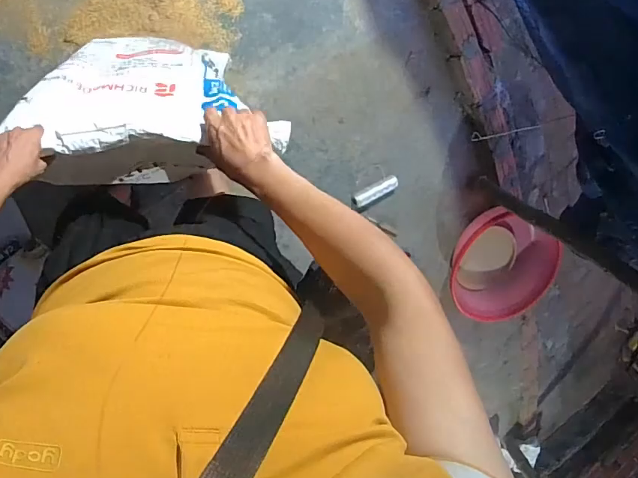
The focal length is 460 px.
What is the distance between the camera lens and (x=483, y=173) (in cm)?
155.9

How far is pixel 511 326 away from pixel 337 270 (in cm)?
172.9

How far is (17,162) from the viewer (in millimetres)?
452

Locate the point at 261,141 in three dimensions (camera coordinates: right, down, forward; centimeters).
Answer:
(-6.5, -11.1, 51.5)

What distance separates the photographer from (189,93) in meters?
0.713

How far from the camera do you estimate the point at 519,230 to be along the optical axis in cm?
164.2

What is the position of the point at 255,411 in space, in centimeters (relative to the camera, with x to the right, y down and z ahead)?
(-2.9, 9.3, 23.6)

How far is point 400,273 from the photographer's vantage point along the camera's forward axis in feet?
1.234

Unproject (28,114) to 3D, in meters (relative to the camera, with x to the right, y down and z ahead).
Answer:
(-0.404, -0.175, 0.539)

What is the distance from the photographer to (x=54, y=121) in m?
0.527

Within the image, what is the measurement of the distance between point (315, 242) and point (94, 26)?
3.121 feet

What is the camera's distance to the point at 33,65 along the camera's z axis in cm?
95.7

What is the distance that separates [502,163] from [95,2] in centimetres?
140.2

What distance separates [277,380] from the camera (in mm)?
262

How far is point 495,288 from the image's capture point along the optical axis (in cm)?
175.0

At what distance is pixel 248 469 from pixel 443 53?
1452mm
